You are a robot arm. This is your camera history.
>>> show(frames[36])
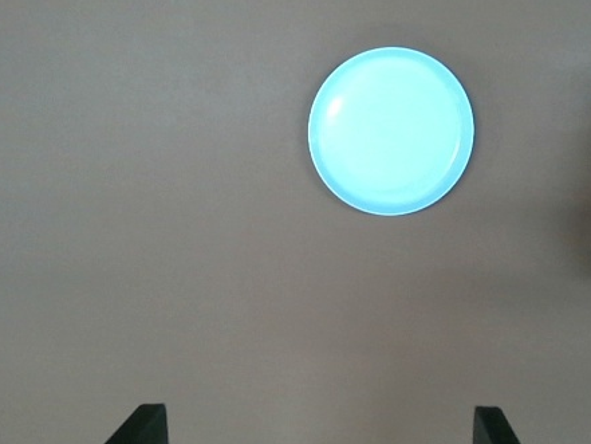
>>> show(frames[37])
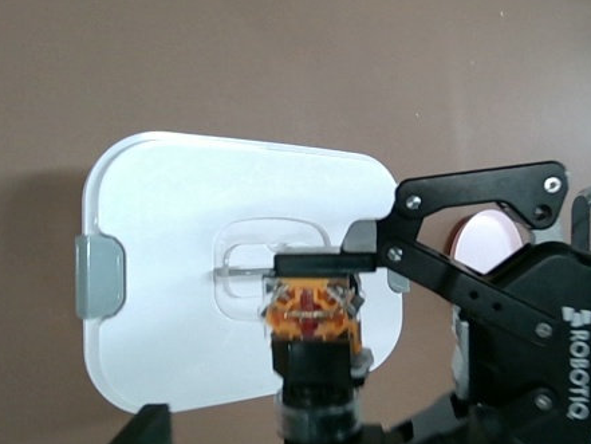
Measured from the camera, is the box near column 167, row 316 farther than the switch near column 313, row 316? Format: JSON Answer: {"estimate": true}
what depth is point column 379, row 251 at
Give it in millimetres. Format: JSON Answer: {"estimate_mm": 161}
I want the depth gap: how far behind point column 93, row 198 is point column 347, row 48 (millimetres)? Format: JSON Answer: {"estimate_mm": 308}
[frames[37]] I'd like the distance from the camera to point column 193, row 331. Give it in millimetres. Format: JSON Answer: {"estimate_mm": 459}
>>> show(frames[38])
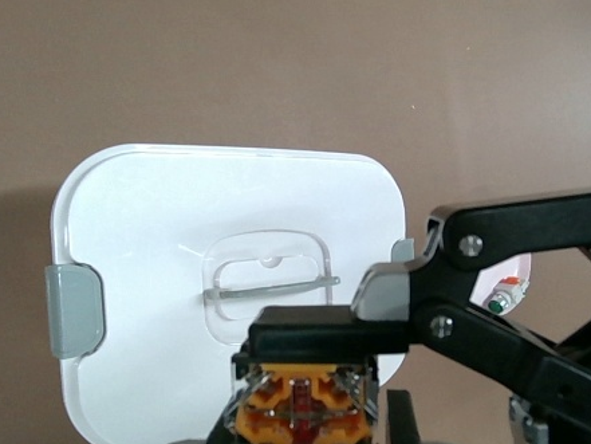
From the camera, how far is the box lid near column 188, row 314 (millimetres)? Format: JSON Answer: {"estimate_mm": 420}
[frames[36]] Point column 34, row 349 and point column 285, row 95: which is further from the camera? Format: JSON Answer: {"estimate": "point column 34, row 349"}
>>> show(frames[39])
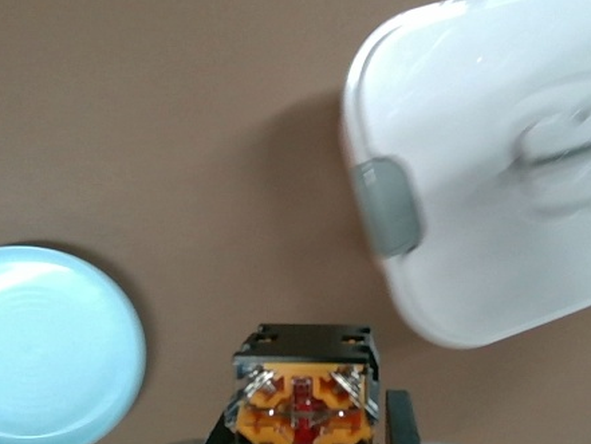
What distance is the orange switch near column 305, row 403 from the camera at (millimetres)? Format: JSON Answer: {"estimate_mm": 117}
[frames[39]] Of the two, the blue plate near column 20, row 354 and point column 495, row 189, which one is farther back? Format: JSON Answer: {"estimate": "blue plate near column 20, row 354"}
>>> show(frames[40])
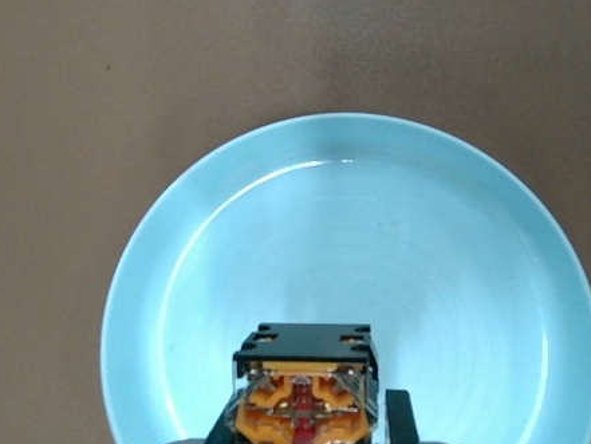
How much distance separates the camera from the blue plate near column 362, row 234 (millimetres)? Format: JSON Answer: {"estimate_mm": 201}
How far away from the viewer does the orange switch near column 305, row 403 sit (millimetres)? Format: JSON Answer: {"estimate_mm": 119}
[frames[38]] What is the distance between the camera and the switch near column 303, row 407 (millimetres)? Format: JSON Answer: {"estimate_mm": 117}
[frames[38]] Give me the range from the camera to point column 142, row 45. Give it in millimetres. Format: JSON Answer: {"estimate_mm": 563}
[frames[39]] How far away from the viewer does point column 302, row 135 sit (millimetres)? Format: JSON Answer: {"estimate_mm": 484}
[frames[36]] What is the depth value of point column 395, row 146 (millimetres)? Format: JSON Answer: {"estimate_mm": 593}
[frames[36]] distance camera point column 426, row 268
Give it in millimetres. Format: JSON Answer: {"estimate_mm": 615}
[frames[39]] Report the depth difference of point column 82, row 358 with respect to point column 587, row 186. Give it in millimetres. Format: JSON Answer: {"estimate_mm": 107}
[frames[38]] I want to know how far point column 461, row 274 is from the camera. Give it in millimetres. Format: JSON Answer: {"estimate_mm": 111}
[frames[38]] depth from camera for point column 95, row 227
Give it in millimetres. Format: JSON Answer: {"estimate_mm": 388}
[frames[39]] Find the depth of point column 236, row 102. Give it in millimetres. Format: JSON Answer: {"estimate_mm": 476}
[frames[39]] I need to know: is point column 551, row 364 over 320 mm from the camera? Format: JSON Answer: {"estimate": true}
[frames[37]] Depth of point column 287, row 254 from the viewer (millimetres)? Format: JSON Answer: {"estimate_mm": 161}
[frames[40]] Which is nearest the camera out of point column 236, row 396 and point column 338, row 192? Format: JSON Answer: {"estimate": "point column 236, row 396"}
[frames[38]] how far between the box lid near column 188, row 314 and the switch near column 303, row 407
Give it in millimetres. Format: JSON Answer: {"estimate_mm": 316}
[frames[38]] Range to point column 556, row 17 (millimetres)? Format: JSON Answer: {"estimate_mm": 947}
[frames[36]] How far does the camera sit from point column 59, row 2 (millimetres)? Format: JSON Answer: {"estimate_mm": 637}
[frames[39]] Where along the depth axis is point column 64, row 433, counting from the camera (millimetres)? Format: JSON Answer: {"estimate_mm": 469}
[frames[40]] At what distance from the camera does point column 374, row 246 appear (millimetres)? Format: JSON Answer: {"estimate_mm": 201}
